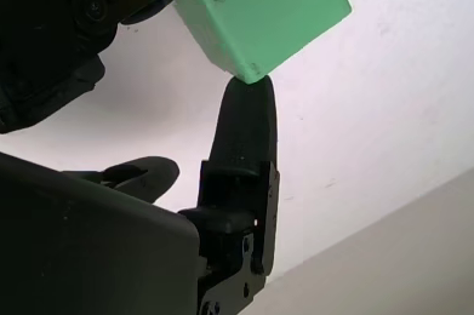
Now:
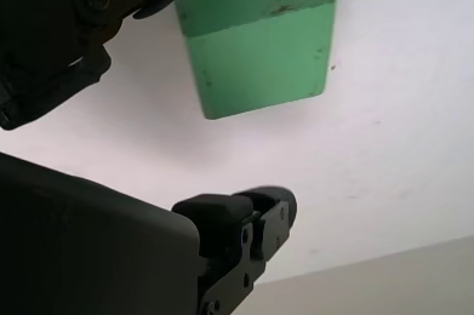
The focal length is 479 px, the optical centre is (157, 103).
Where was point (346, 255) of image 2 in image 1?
[290, 257]
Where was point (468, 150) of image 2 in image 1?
[374, 129]
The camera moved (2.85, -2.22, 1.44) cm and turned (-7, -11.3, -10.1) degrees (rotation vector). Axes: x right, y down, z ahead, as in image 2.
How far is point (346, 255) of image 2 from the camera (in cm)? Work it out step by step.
Match in image 1: (290, 257)
Lens distortion: small
Without the rotation = (290, 257) rotated by (7, 11.3, 10.1) degrees = (366, 233)
Shift in y = 233 − 255 = -22 px
Pixels from centre = 233 − 103 = 130 px
Depth = (focal length × move down − pixels from centre × move ahead) ÷ shift = (479 × (-2.22) − 130 × 1.44) ÷ (-22) = (-1063.38 − 187.2) ÷ (-22) = -1250.58 ÷ (-22) = 56.8 cm
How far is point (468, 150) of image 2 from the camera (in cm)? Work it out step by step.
Match in image 1: (374, 129)
Lens distortion: small
Without the rotation = (374, 129) rotated by (7, 11.3, 10.1) degrees = (495, 121)
Shift in y = 121 − 150 = -29 px
Pixels from centre = 121 − 103 = 18 px
Depth = (focal length × move down − pixels from centre × move ahead) ÷ shift = (479 × (-2.22) − 18 × 1.44) ÷ (-29) = (-1063.38 − 25.92) ÷ (-29) = -1089.3 ÷ (-29) = 37.6 cm
